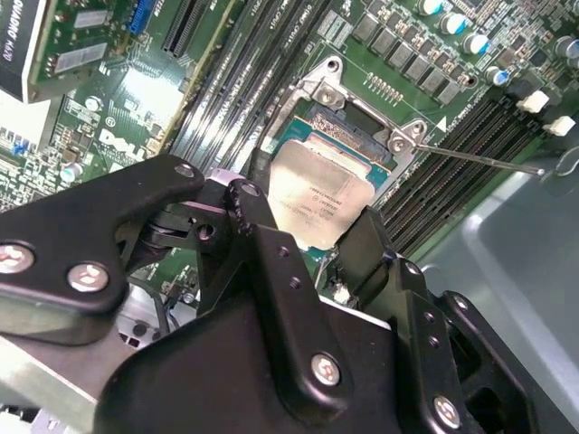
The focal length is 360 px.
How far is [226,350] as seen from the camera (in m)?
0.066

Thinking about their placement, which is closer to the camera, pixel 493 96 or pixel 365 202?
pixel 365 202

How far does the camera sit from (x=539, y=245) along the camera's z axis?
172 mm

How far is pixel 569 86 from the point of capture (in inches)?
7.00

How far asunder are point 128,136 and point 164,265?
9.1 cm

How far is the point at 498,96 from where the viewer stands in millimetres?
172

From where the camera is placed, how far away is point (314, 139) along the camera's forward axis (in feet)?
0.459

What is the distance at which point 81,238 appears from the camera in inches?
2.68

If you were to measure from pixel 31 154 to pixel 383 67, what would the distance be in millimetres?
199

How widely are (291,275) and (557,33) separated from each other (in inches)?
7.07

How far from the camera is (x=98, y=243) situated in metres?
0.069

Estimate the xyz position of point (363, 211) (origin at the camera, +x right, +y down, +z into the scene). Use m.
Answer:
(0.032, -0.001, 0.154)

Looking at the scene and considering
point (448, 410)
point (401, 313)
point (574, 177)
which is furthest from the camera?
point (574, 177)

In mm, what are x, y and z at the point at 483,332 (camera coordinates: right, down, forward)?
(58, 35, 106)

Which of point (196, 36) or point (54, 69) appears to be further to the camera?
point (196, 36)

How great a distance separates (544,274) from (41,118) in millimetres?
258

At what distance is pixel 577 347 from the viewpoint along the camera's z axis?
0.138 m

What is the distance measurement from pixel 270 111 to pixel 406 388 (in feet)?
0.484

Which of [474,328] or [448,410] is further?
[474,328]

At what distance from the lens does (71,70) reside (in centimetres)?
13.0

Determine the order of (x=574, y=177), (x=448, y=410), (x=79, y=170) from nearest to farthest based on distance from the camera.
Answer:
(x=448, y=410), (x=574, y=177), (x=79, y=170)

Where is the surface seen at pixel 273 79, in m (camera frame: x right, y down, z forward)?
(-0.007, -0.067, 0.177)

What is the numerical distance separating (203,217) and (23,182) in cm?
17.1
